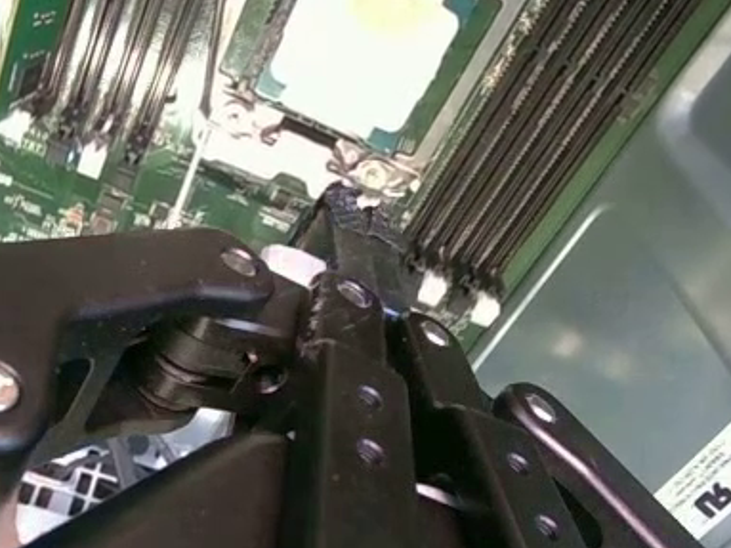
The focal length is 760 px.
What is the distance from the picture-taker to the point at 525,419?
118mm

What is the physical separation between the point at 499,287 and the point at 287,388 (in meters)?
0.166

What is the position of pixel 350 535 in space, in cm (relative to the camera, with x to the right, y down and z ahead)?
(-0.1, 2.4, 6.8)

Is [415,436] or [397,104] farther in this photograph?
[397,104]

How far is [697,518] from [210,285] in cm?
12.4

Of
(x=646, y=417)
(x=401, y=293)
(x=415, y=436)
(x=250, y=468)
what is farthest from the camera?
(x=646, y=417)

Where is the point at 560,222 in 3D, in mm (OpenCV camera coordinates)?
(64, -17, 258)

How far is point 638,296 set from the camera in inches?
8.48

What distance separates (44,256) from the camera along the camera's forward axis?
0.289 ft

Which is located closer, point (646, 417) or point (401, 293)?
point (401, 293)

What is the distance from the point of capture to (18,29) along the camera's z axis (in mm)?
181

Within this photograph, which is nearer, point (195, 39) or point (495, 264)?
point (195, 39)

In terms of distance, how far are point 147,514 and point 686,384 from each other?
15.4 cm

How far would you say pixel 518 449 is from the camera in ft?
0.326

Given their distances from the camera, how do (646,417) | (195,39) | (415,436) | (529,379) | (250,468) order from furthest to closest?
(529,379)
(195,39)
(646,417)
(415,436)
(250,468)

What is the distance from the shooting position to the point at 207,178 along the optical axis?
242 millimetres

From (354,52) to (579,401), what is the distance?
118 millimetres

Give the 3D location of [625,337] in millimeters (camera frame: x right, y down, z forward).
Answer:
(70, 17, 214)

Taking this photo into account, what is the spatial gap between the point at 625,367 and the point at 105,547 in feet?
0.572

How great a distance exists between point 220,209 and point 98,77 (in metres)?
0.057

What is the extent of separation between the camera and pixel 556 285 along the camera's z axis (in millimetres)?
255

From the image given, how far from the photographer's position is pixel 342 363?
0.097 m

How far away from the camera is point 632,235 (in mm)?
227
